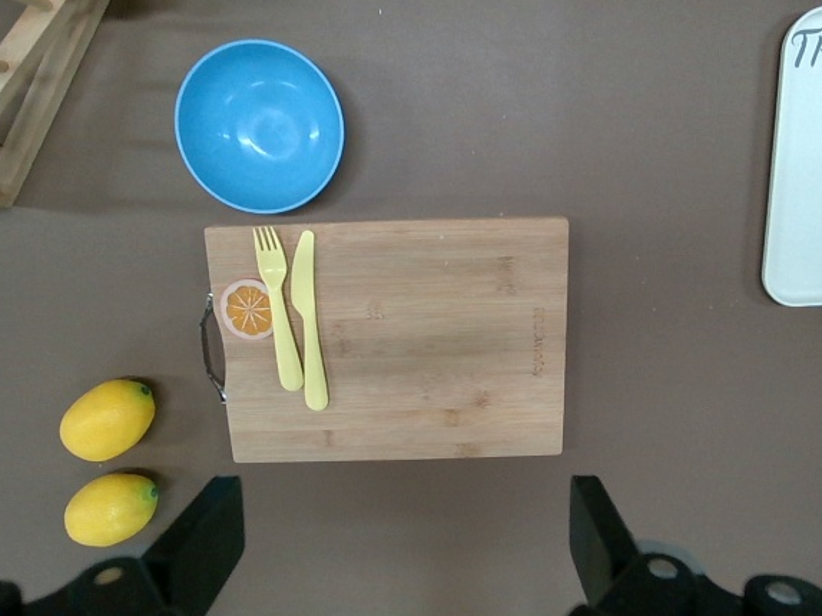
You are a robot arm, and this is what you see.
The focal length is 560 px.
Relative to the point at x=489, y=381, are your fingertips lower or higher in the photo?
lower
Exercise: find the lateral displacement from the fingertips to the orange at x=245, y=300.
left: 17.1 cm
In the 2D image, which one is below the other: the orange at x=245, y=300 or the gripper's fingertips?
the gripper's fingertips
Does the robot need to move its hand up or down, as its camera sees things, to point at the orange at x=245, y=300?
up
